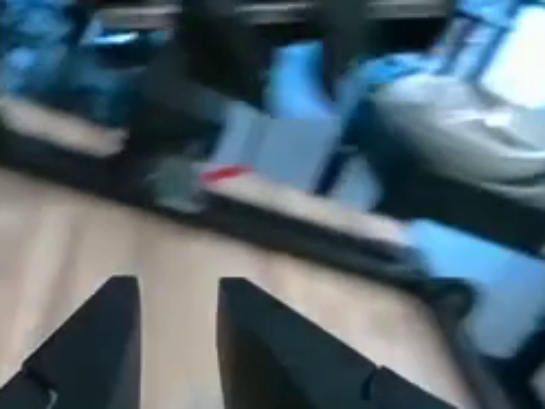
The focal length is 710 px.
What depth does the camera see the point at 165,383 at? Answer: 57.4 centimeters
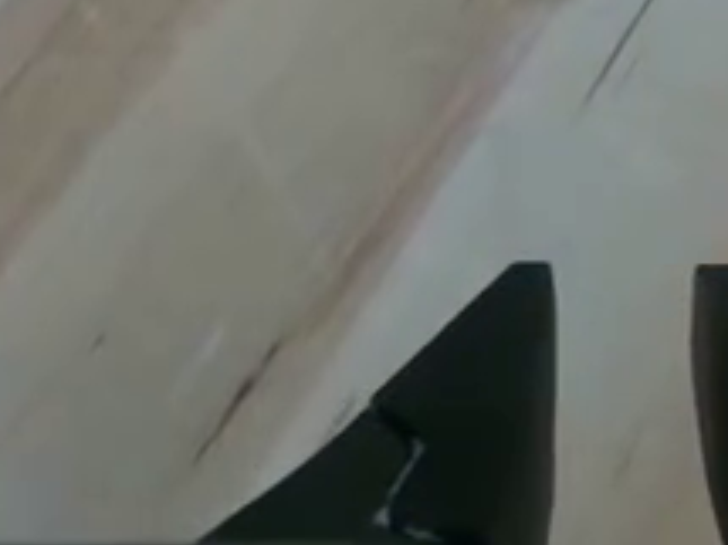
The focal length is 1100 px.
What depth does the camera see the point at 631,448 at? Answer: 14.0 centimeters
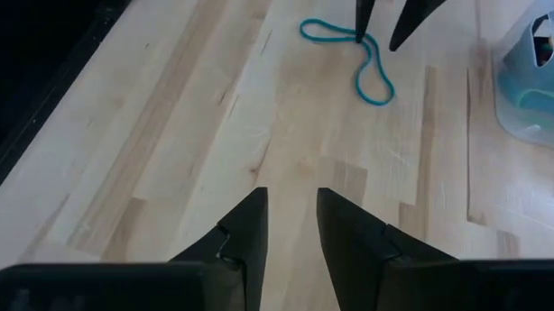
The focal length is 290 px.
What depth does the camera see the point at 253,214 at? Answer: 8.1 centimeters
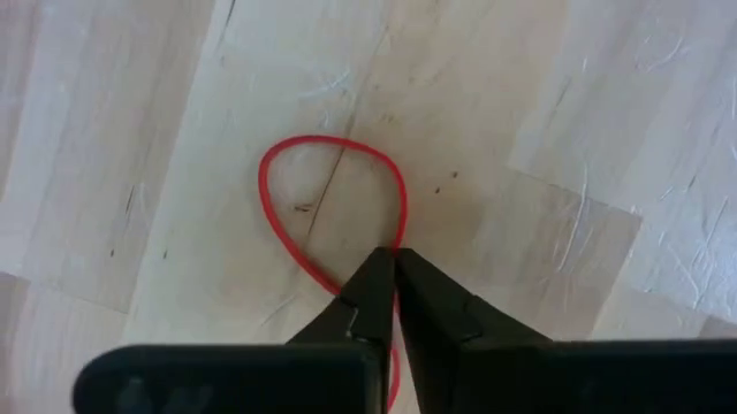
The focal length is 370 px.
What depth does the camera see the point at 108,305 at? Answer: 9.9 centimeters
